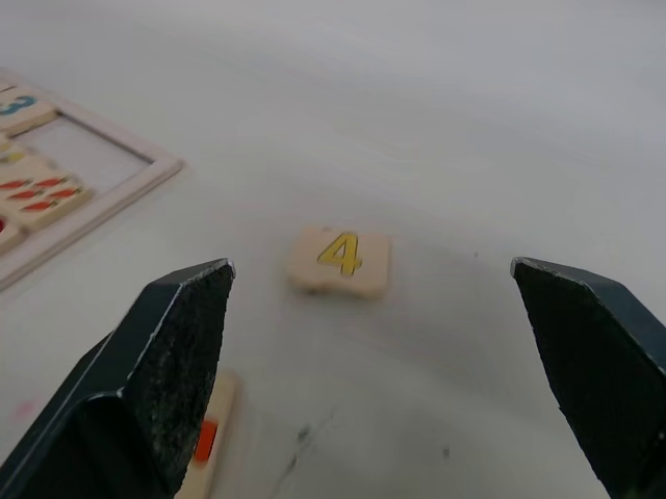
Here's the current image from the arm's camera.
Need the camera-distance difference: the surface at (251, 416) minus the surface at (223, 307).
The surface at (251, 416) is farther by 2.3cm.
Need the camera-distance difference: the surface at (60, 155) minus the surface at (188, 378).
The surface at (60, 155) is farther by 12.0cm.
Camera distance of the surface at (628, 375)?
Maybe 6.2cm.
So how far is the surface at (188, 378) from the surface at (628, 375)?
Looks like 7.4cm.
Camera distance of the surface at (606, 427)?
6.7cm.
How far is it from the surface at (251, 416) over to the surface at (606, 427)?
Straight line: 8.9cm.
